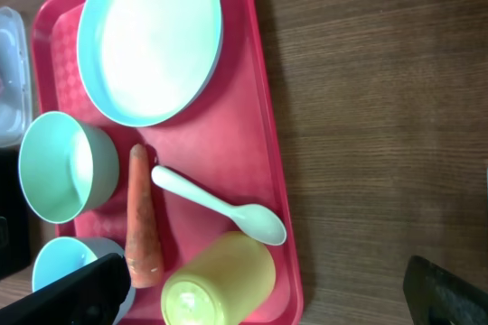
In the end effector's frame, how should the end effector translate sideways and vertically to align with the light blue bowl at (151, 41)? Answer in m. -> left: 0.123 m / up: 0.059 m
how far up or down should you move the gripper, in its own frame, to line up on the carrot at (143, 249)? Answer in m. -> down: 0.127 m
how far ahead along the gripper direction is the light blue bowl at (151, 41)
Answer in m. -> approximately 0.268 m
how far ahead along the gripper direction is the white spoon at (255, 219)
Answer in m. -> approximately 0.146 m
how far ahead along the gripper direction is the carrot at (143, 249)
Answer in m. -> approximately 0.153 m
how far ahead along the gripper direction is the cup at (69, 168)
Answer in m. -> approximately 0.250 m
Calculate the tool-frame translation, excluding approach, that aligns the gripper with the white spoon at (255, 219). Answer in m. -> left: 0.008 m / down: 0.086 m
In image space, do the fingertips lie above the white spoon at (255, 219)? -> no
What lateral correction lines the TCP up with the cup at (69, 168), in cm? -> left: 24.2 cm
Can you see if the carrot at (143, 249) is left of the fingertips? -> yes
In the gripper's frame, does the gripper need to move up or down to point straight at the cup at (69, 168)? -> down
